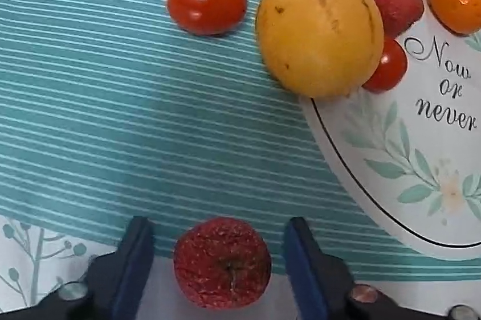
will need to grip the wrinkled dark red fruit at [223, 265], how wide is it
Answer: about 3.1 cm
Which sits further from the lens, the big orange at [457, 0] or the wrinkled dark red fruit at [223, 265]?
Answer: the big orange
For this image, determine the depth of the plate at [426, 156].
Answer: about 15.7 cm
